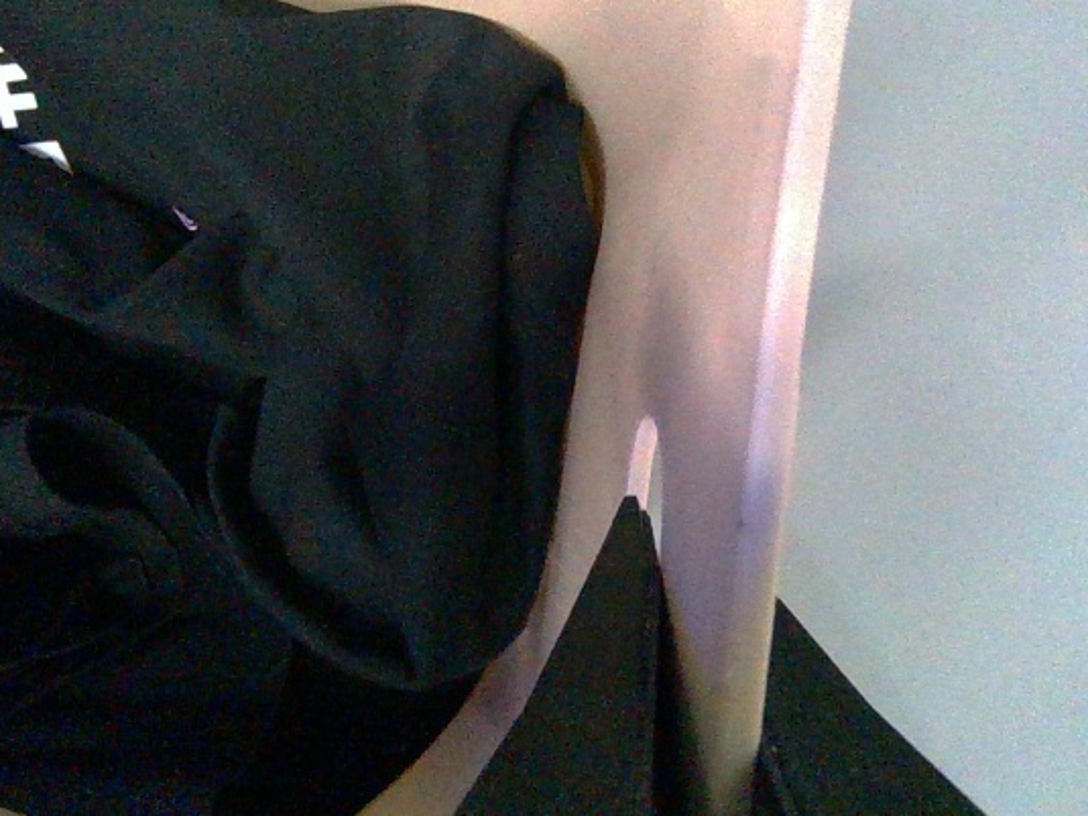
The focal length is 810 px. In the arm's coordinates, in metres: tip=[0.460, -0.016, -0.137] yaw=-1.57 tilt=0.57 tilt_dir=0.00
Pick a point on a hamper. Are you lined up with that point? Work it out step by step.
Hamper: at (228, 351)
Spot straight below the gripper: (590, 421)
Gap right in the picture ~ -0.099 m
Gap up in the picture ~ 0.022 m
Picture right, in the arm's axes = (cos(yaw), sin(yaw)) = (cos(-1.57), sin(-1.57)) = (0.001, -1.000)
Picture up, in the arm's axes = (-sin(yaw), cos(yaw)) = (1.000, 0.001)
Move = gap right * picture right + gap up * picture up = -0.099 * (0.001, -1.000) + 0.022 * (1.000, 0.001) = (0.022, 0.099) m
Target = tip + move = (0.460, -0.016) + (0.022, 0.099) = (0.482, 0.083) m
Distance to move = sqrt(0.022**2 + 0.099**2) = 0.101 m
Lined up (within 0.02 m)? 0.101 >= 0.02, so no
